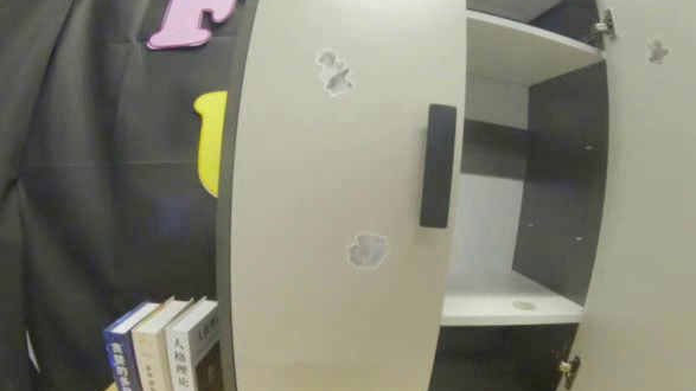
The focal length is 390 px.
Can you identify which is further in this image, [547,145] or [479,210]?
[479,210]

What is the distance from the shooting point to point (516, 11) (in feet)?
2.177

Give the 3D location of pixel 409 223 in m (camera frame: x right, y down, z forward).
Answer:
(0.071, 0.036, 0.429)

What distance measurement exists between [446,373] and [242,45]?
2.313 feet

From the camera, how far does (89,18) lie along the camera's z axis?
79.3cm

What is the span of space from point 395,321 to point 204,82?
2.600 feet

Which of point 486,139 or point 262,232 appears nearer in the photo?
point 262,232

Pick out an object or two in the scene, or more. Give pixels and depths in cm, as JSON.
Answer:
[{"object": "dark vertical handle", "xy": [436, 164], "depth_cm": 39.2}]

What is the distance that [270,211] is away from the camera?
1.376ft

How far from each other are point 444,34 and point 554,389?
63.9 centimetres

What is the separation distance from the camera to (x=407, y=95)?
0.424m

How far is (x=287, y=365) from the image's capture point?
1.401 feet

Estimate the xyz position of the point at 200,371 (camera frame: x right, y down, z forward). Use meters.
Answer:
(-0.242, 0.312, 0.514)

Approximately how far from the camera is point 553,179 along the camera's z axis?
624 millimetres

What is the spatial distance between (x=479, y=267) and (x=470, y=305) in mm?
261

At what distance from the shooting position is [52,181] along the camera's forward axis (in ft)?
2.482

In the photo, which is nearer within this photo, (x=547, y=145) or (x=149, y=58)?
(x=547, y=145)

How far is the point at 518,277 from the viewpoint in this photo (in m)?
0.680
